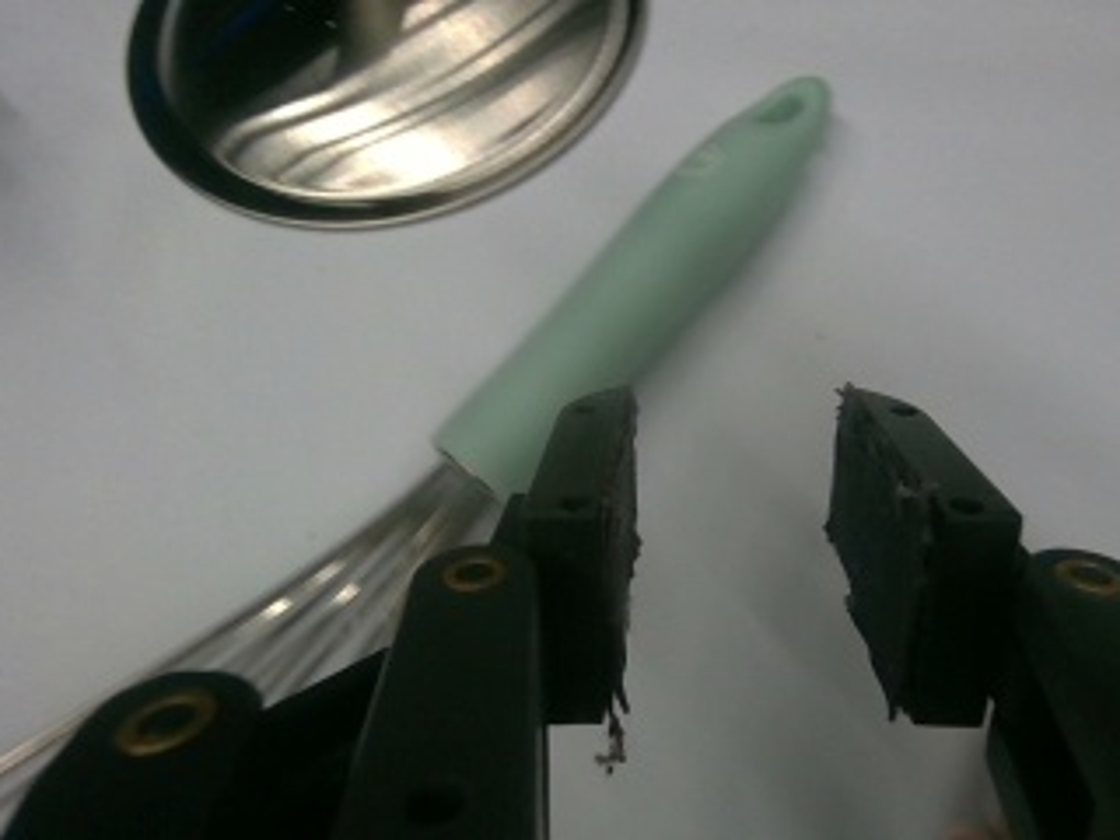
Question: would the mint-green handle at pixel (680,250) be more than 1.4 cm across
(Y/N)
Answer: Y.

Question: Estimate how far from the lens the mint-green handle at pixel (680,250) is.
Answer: Maybe 17.0 cm.

